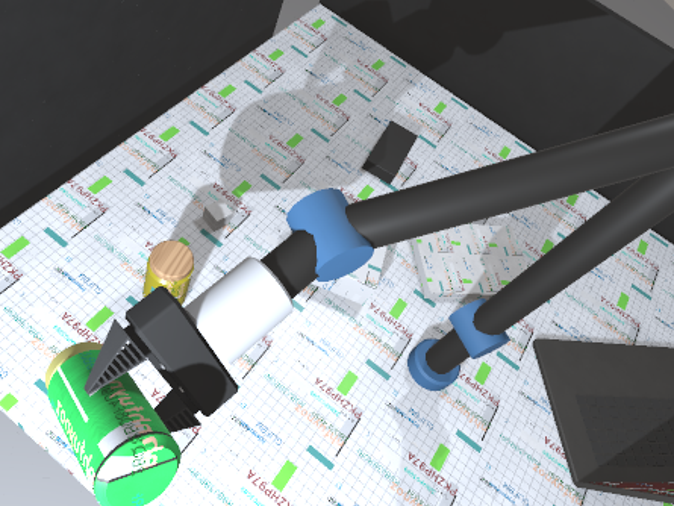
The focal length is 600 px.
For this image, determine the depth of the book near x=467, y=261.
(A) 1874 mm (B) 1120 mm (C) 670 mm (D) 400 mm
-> (B) 1120 mm
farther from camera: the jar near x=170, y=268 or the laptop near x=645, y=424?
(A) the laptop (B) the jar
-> (A) the laptop
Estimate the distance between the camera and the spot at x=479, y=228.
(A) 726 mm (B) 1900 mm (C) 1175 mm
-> (C) 1175 mm
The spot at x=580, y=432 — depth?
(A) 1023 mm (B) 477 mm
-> (A) 1023 mm
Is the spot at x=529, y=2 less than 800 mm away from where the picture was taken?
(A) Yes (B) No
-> (B) No
